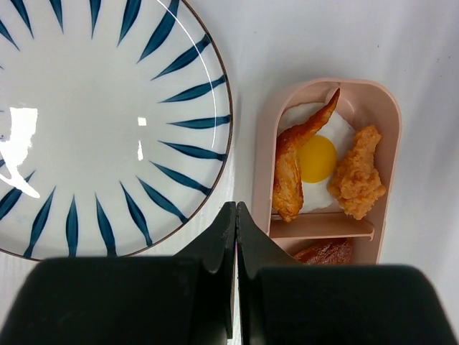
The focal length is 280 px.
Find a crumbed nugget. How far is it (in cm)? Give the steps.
Pixel: (357, 172)
Edges: (342, 159), (382, 182)
Apparent size = √((382 - 342)² + (182 - 159)²) = 46 px
Actual size ≈ 3.4 cm
Depth = focal length · actual size / apparent size = 280 · 3.4 / 46 = 20.7 cm
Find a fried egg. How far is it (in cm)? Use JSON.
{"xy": [318, 158], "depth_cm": 22.3}
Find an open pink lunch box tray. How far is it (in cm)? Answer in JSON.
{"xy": [391, 144], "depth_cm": 21.0}
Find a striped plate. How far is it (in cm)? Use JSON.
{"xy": [107, 122], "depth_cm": 19.1}
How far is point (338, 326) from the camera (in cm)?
2.9
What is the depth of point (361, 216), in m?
0.218
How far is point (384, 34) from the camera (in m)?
0.228
